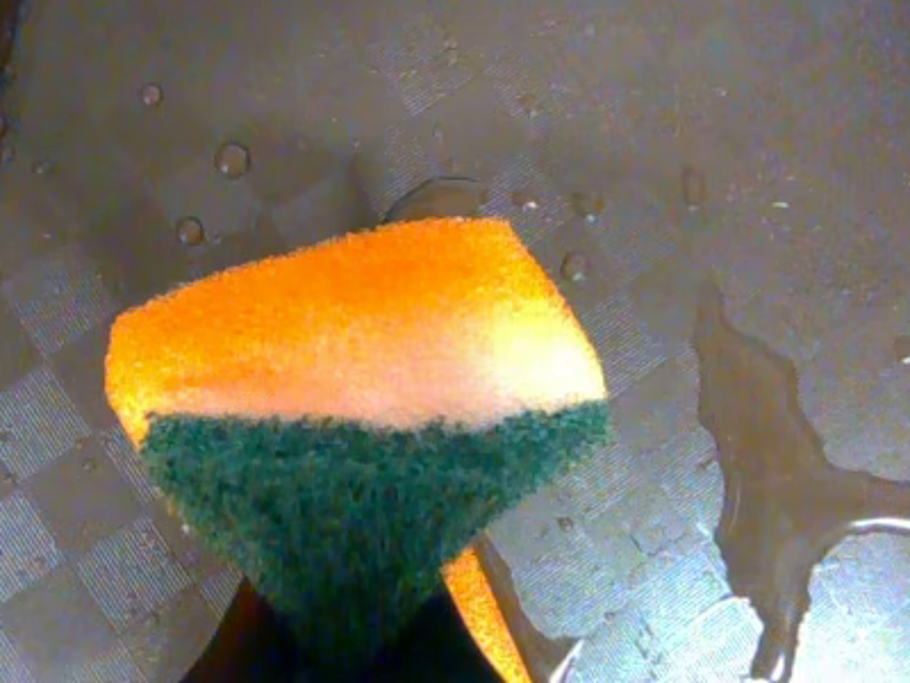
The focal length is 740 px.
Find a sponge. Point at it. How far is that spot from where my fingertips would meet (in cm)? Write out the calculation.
Where the fingertips would meet: pixel (343, 536), depth ~ 9.5 cm
Sponge: pixel (356, 388), depth ~ 7.1 cm
Forward = object depth - fingertip depth = 7.1 - 9.5 = -2.4 cm
Right of the fingertips ~ 0.1 cm
Down from the fingertips ~ -2.3 cm
Distance = sqrt(forward**2 + right**2 + down**2) = sqrt((-2.4)**2 + 0.1**2 + (-2.3)**2) = 3.3 cm
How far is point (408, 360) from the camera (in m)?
0.072
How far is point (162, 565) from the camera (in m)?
0.104
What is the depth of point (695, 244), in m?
0.113
